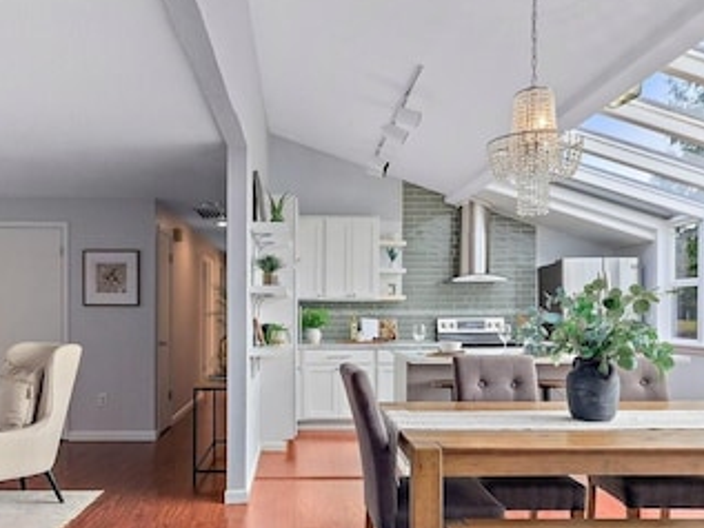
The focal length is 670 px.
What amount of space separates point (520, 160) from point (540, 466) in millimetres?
1485

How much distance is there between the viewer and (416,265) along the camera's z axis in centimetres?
695

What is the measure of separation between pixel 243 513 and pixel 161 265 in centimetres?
322

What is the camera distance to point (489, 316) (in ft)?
22.7

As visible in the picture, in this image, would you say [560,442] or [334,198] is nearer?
[560,442]

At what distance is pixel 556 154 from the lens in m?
3.14

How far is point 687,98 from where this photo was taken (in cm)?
414

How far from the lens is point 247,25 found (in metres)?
4.07

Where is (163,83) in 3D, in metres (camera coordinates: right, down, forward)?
(-0.96, -0.90, 3.37)

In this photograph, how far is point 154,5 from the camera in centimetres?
260

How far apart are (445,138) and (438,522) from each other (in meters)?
3.58

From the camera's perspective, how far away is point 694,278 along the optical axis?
19.9 feet

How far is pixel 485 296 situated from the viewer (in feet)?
22.9

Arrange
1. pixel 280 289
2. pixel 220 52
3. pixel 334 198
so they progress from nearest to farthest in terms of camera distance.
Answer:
pixel 220 52
pixel 280 289
pixel 334 198

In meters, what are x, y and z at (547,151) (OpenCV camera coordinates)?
(0.86, -0.49, 3.11)

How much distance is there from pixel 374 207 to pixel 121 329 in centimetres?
274

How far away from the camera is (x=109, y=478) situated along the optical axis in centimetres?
444

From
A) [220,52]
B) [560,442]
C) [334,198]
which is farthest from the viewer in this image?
[334,198]

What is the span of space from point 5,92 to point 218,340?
7534mm

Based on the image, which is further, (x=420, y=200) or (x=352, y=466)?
(x=420, y=200)

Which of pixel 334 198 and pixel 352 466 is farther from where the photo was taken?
pixel 334 198

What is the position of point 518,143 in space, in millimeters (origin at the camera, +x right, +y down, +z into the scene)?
(731, -530, 3112)

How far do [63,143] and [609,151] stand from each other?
3.87 meters
